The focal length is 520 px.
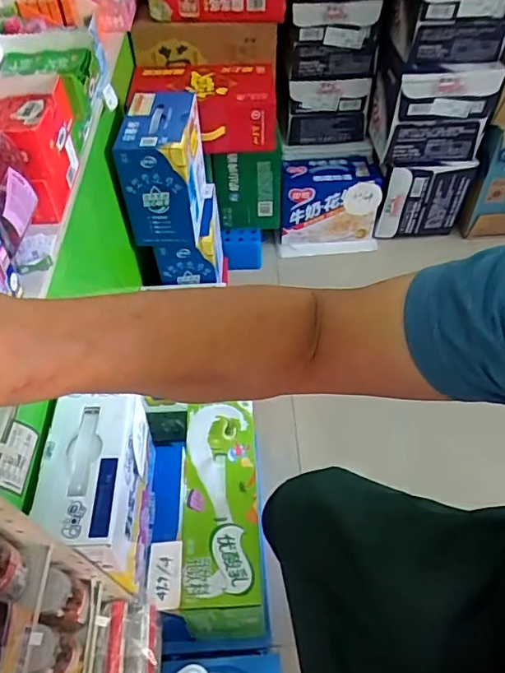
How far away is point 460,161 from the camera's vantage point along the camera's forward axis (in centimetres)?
143.2

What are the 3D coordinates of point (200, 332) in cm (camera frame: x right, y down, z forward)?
(-3.2, -0.2, 31.8)

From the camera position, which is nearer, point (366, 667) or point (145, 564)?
point (366, 667)

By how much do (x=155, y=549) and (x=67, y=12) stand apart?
93.6 centimetres

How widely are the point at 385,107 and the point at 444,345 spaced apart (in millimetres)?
1278

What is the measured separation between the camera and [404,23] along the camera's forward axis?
4.241 feet

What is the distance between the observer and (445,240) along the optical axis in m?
1.62

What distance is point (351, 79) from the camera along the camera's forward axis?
1.43 metres

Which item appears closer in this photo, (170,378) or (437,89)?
(170,378)

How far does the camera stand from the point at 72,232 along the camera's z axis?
3.588 feet

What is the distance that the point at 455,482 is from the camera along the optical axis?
33.61 inches

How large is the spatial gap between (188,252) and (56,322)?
936 millimetres

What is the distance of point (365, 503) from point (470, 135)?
112.4 cm

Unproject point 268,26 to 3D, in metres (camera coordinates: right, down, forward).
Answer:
(0.039, -0.752, 1.263)

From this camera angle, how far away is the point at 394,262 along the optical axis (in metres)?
1.63

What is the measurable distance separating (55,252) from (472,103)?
1148mm

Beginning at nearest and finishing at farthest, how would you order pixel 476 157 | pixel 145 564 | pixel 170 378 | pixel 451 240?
pixel 170 378 < pixel 145 564 < pixel 476 157 < pixel 451 240

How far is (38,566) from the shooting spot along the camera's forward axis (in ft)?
1.60

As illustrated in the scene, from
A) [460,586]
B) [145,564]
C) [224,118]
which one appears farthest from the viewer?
[224,118]

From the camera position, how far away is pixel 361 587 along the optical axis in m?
0.64

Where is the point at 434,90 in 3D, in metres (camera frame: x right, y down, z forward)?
(0.452, -0.609, 1.290)

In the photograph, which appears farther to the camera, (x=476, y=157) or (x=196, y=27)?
(x=476, y=157)

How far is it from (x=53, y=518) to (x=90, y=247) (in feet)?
2.36
